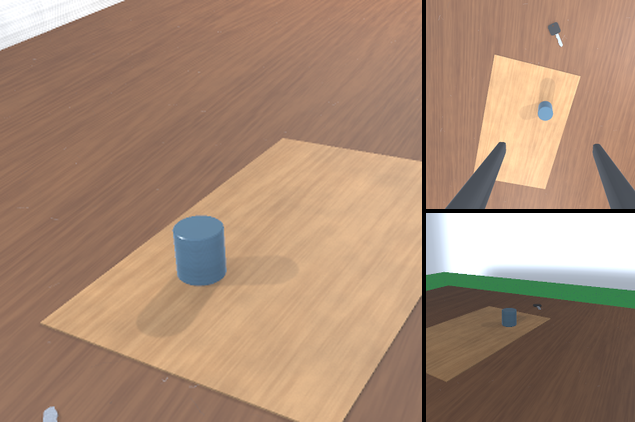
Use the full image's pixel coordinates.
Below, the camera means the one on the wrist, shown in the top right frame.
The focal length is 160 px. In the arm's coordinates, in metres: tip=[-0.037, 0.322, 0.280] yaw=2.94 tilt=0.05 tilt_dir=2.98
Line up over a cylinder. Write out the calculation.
Cylinder: at (545, 110)
Spot straight below the gripper: (544, 71)
Offset right in the picture ≈ 0.001 m
Offset up in the picture ≈ -0.092 m
Picture right, in the arm's axes = (cos(yaw), sin(yaw)) = (cos(2.94), sin(2.94)) = (-0.980, 0.200)
Picture up, in the arm's axes = (-sin(yaw), cos(yaw)) = (-0.200, -0.980)
Move = offset right · picture right + offset up · picture up = 0.001 · (-0.980, 0.200) + (-0.092) · (-0.200, -0.980) = (0.017, 0.090) m
New position = tip + move = (-0.037, 0.322) + (0.017, 0.090) = (-0.020, 0.412) m
Length of the move = √(0.017² + 0.090²) = 0.092 m
Already lined up (within 0.02 m)? 0.092 ≥ 0.02, so no
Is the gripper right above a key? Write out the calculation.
Key: at (555, 31)
Spot straight below the gripper: (544, 71)
Offset right in the picture ≈ 0.025 m
Offset up in the picture ≈ 0.100 m
Picture right, in the arm's axes = (cos(yaw), sin(yaw)) = (cos(2.94), sin(2.94)) = (-0.980, 0.200)
Picture up, in the arm's axes = (-sin(yaw), cos(yaw)) = (-0.200, -0.980)
Move = offset right · picture right + offset up · picture up = 0.025 · (-0.980, 0.200) + 0.100 · (-0.200, -0.980) = (-0.045, -0.093) m
New position = tip + move = (-0.037, 0.322) + (-0.045, -0.093) = (-0.082, 0.229) m
Length of the move = √((-0.045)² + (-0.093)²) = 0.103 m
Lined up (within 0.02 m)? 0.103 ≥ 0.02, so no
